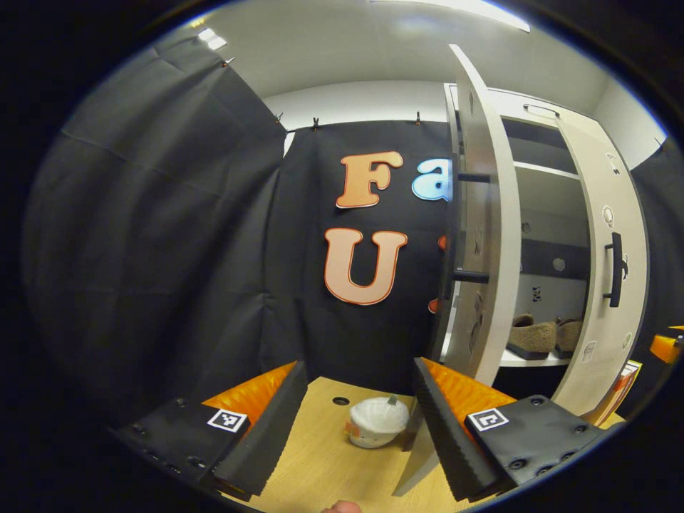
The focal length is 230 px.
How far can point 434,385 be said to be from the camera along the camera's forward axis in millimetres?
100

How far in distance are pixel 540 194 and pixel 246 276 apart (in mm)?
992

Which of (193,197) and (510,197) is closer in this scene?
(510,197)

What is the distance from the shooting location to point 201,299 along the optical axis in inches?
24.33

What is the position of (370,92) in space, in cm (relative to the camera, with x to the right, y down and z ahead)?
(14.5, -108.7, 99.0)

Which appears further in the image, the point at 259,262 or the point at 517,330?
the point at 259,262

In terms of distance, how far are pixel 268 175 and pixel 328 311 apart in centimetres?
71.1

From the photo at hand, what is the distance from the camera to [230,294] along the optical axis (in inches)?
28.85

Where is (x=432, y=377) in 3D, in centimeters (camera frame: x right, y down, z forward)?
(5.3, 8.2, 11.1)

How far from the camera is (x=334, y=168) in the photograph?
3.188 feet

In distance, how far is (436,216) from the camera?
0.805m

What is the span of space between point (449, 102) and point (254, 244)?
0.835 metres

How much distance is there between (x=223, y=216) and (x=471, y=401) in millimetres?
792

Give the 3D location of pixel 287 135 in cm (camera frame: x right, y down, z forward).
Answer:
(-31.4, -76.3, 107.6)

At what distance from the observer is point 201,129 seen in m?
0.498

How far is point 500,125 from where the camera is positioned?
0.137 meters

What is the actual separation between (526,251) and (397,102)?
3.397 feet

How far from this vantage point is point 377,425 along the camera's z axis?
1.173ft

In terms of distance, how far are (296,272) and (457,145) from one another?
0.798 m

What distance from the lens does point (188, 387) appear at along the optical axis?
1.692 ft

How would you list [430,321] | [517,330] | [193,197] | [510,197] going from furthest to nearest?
[430,321] → [193,197] → [517,330] → [510,197]

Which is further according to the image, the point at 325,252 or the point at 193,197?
the point at 325,252

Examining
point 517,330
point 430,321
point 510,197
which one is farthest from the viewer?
point 430,321
